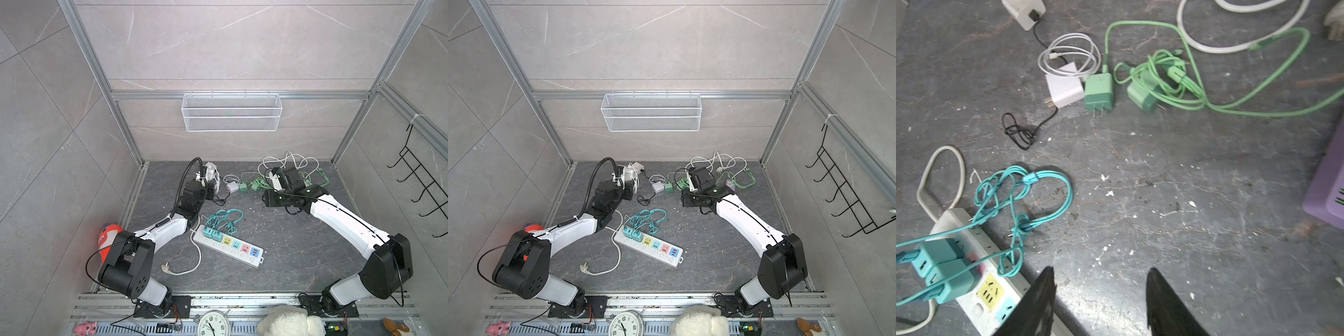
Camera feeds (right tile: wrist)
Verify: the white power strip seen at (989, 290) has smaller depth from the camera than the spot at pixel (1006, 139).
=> yep
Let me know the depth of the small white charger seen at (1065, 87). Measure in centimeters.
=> 28.1 centimeters
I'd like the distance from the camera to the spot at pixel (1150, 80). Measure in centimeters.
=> 26.5 centimeters
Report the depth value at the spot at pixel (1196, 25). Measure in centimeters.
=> 29.6 centimeters
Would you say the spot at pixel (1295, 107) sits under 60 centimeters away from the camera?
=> yep
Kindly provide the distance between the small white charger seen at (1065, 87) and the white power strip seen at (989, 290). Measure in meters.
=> 0.297 meters
